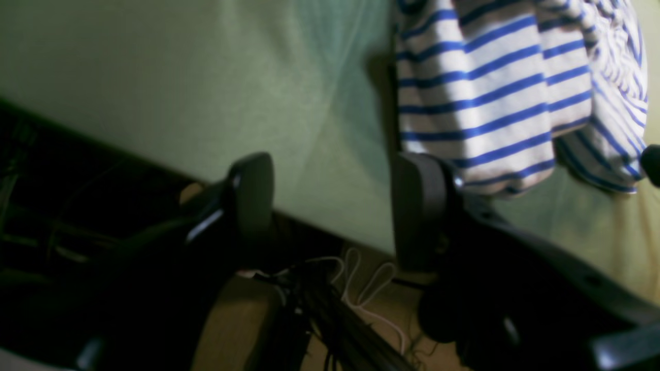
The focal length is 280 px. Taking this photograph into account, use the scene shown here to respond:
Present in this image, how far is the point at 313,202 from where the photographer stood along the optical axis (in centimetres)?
18.9

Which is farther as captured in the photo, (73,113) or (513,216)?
(513,216)

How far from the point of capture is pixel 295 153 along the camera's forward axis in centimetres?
18.8

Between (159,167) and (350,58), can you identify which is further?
(350,58)

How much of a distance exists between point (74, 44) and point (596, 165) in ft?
1.306

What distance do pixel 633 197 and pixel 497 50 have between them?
0.805 ft

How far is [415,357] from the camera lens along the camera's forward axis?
3.466 feet

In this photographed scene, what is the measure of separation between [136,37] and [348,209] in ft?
0.546

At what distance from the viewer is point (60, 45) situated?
0.150 meters

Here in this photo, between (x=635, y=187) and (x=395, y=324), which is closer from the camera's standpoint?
(x=635, y=187)

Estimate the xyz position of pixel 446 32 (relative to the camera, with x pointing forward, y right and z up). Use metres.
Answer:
(0.176, 0.070, 0.099)

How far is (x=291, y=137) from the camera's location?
18.8 centimetres

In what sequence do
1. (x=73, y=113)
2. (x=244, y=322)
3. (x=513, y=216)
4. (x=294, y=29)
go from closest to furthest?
1. (x=73, y=113)
2. (x=294, y=29)
3. (x=513, y=216)
4. (x=244, y=322)

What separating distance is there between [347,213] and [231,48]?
5.18 inches

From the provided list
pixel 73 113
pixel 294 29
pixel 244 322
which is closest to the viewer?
pixel 73 113

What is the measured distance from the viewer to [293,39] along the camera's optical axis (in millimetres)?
191

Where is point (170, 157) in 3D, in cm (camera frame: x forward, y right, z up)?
(16.4, -9.7, 1.8)

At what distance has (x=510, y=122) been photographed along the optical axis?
7.24 inches

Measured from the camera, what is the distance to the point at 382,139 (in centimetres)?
20.9

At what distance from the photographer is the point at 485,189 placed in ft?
0.649

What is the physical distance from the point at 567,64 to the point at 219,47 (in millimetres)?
237

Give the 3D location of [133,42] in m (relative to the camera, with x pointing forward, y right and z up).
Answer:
(0.161, -0.118, 0.085)
